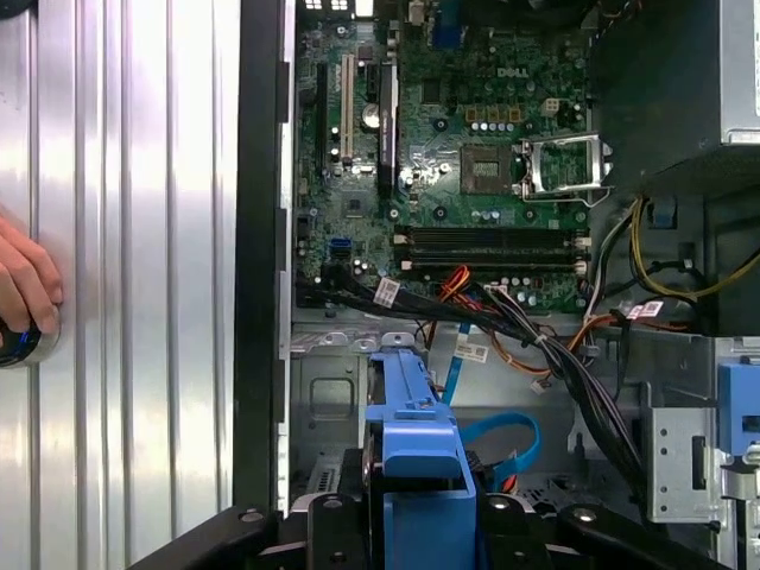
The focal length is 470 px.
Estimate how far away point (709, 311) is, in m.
0.387
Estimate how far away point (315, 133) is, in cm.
39.4
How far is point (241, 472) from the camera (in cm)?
23.1
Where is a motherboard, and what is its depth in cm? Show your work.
Position in the image: (412, 124)
Edges: (441, 281), (445, 45)
Apparent span = sqrt((445 - 441)**2 + (281 - 45)**2) = 236 px
Physical span ~ 20.3 cm
Distance = focal length * physical span / apparent span = 470 * 20.3 / 236 = 40.4 cm
